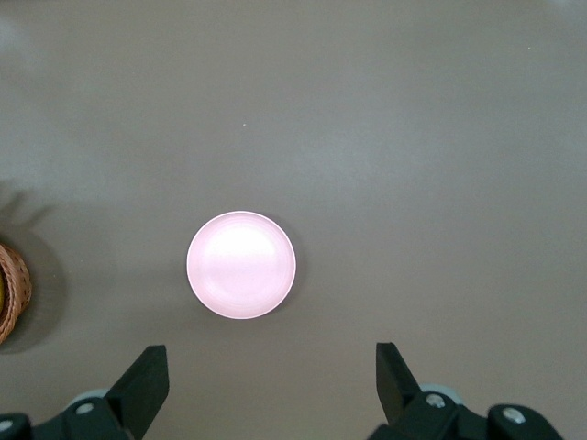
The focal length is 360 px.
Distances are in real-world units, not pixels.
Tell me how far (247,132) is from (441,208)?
0.39 meters

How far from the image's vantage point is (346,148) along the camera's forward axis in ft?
2.16

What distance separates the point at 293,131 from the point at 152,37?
0.31 m

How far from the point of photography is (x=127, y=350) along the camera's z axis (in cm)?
67.0

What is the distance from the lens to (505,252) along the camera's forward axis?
0.67 metres

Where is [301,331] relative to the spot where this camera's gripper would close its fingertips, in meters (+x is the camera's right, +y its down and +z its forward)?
(0.021, 0.149, 0.508)

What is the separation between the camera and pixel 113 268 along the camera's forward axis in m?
0.66

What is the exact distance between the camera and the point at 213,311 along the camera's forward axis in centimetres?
64.3

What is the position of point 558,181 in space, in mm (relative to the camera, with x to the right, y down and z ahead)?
(497, -77, 666)

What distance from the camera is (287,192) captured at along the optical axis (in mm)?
661

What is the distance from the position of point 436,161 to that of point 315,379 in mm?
472

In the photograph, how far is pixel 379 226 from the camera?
0.67 meters

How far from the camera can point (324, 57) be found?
2.135 ft

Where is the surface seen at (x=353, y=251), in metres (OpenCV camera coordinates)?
(0.108, 0.057, 0.667)

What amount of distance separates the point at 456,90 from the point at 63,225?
0.78m

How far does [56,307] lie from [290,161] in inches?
20.48

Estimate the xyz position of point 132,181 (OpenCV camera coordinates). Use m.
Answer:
(-0.303, -0.075, 0.656)

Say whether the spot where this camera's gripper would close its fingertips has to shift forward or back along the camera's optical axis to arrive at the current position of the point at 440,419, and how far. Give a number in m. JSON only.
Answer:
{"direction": "back", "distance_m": 0.068}

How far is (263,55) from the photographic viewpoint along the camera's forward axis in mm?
649

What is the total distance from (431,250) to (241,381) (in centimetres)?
43.9

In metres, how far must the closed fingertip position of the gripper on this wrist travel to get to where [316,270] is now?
0.51

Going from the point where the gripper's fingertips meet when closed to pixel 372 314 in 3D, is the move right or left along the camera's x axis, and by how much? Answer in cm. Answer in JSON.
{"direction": "right", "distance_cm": 15.7}
